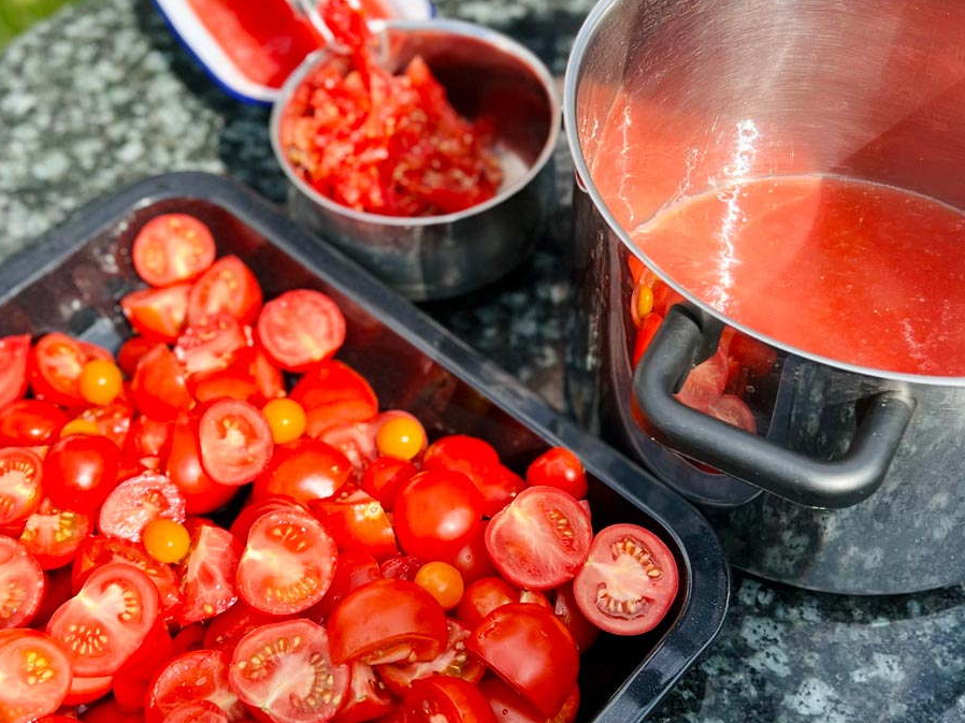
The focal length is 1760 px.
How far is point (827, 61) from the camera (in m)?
0.94
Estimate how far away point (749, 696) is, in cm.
80.4
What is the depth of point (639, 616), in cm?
75.1
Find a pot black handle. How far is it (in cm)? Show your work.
Location: (751, 448)
Opposite edges: (635, 376), (882, 479)
Apparent size = sqrt((882 - 635)^2 + (479 - 376)^2) = 268 px
True size: about 10.5 cm
Distance from the camera = focal length * true size / apparent size = 1760 * 10.5 / 268 = 69.0 cm
